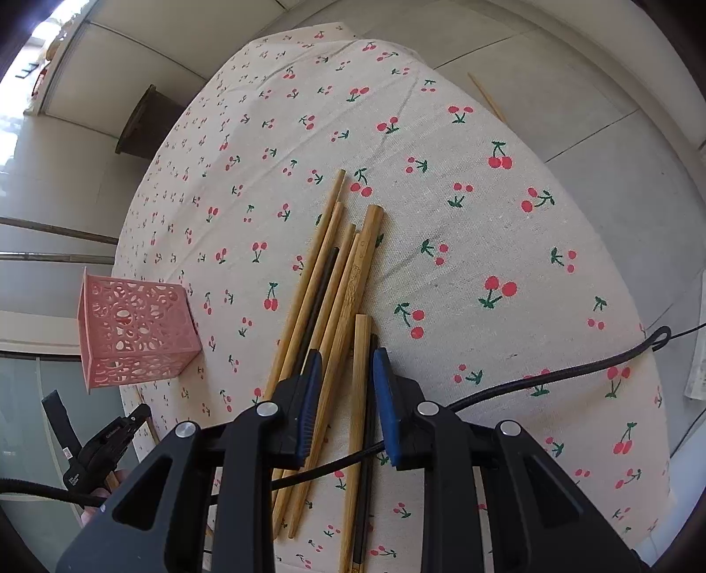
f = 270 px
How distant is the spot at pixel (272, 152) from the spot at pixel (385, 251)?
(A) 5 inches (B) 34 inches (C) 9 inches (D) 18 inches
Answer: A
Of the spot at pixel (175, 148) and the spot at pixel (272, 228), which one is farther from the camera?
(A) the spot at pixel (175, 148) (B) the spot at pixel (272, 228)
Answer: A
Depth difference? the spot at pixel (272, 152) vs. the spot at pixel (385, 251).
(A) 3 inches (B) 2 inches
Answer: B
Figure out whether the spot at pixel (149, 195) or the spot at pixel (471, 83) is nearer the camera.
(A) the spot at pixel (471, 83) (B) the spot at pixel (149, 195)
Answer: B
Find the distance between the spot at pixel (531, 246) and the camera. Round it.
Answer: 4 inches
Find the real distance, not the image one, between the spot at pixel (531, 246) and the spot at pixel (471, 83).
(A) 19 inches (B) 11 inches (C) 51 inches (D) 31 inches
Answer: A
How long would a straight line from the spot at pixel (175, 148) to the spot at pixel (272, 228) be?
(A) 10 inches (B) 5 inches (C) 22 inches
Answer: A
